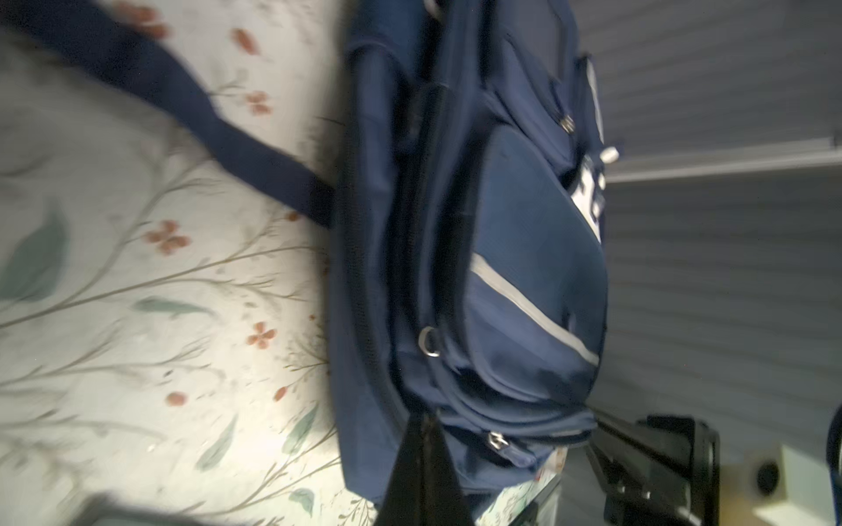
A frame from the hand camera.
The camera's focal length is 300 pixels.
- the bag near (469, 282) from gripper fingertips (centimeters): 7.2
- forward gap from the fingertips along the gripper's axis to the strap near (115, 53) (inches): 2.9
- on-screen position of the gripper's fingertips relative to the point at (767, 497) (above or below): above
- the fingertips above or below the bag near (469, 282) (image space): below
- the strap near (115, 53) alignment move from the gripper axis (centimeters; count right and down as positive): (-11.4, -10.4)
